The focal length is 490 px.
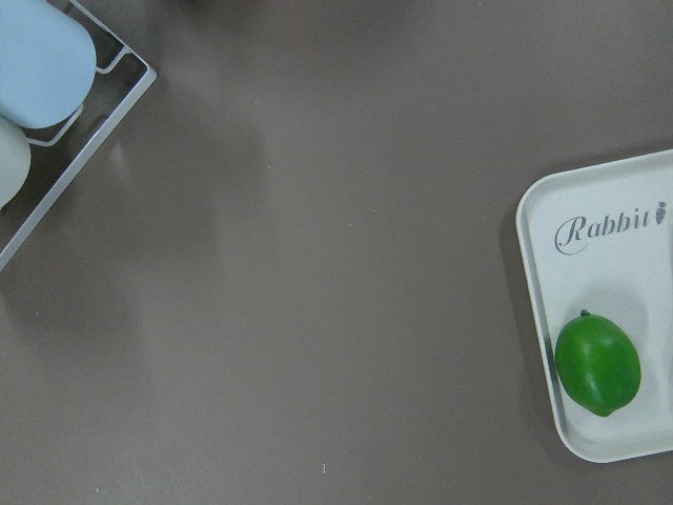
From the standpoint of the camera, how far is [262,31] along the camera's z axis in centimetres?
38.5

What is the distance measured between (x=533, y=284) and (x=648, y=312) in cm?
9.3

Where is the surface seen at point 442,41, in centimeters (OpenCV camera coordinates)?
(8.2, -16.6, 37.9)

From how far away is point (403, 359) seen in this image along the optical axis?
38.5cm

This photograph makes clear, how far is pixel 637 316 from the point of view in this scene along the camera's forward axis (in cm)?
37.4

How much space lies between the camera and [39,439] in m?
0.40

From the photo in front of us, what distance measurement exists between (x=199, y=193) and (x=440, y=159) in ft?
0.63

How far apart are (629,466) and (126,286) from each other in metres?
0.42

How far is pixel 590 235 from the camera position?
37.5 cm

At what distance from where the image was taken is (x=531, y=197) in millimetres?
373

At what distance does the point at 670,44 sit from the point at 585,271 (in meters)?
0.18

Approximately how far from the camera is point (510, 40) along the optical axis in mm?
377

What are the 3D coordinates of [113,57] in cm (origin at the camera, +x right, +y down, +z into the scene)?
(-17.7, -15.7, 38.6)

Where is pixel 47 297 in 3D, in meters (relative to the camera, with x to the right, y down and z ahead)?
(-0.235, 0.034, 0.397)

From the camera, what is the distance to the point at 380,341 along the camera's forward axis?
38.5 centimetres

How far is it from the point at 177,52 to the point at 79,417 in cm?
30.5

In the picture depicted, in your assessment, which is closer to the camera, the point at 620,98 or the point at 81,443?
the point at 620,98

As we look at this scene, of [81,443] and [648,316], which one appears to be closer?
[648,316]

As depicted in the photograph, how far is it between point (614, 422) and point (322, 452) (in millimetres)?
229

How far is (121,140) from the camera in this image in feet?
1.29
